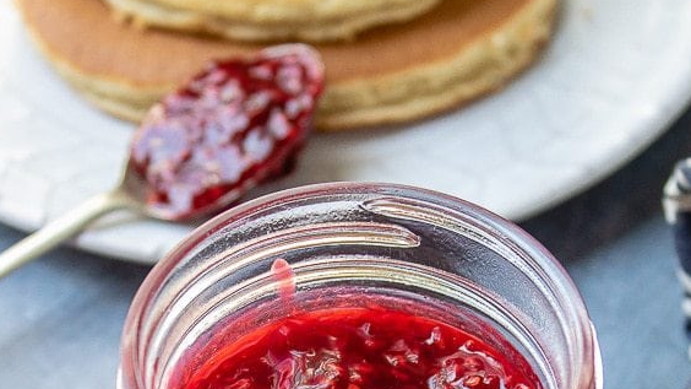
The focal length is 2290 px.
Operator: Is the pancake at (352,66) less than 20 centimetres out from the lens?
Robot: No
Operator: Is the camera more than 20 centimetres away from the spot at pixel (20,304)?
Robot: Yes
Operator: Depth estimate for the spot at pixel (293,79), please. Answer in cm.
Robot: I'd estimate 47.8 centimetres.
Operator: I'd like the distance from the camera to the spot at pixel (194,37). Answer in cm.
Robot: 49.9 centimetres.
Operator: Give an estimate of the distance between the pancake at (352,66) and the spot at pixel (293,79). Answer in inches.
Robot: About 0.7 inches.
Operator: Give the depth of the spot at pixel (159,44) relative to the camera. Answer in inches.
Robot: 19.5 inches, roughly.
